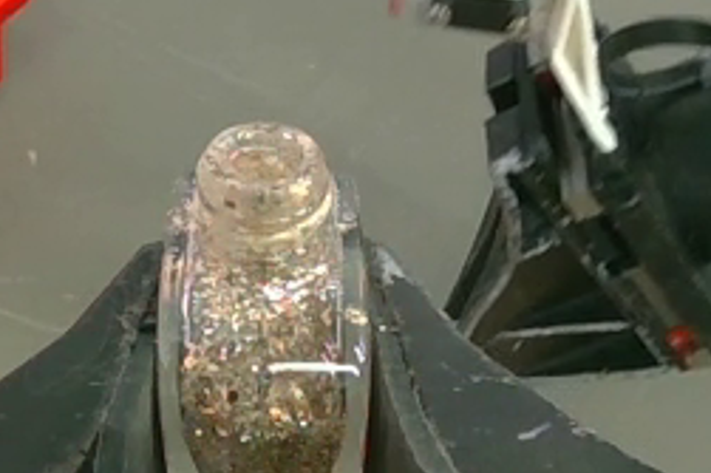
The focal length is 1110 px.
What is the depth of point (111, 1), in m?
0.55
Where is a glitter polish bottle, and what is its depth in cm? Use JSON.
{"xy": [262, 290], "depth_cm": 10.5}
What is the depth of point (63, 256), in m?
0.46
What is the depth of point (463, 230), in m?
0.49
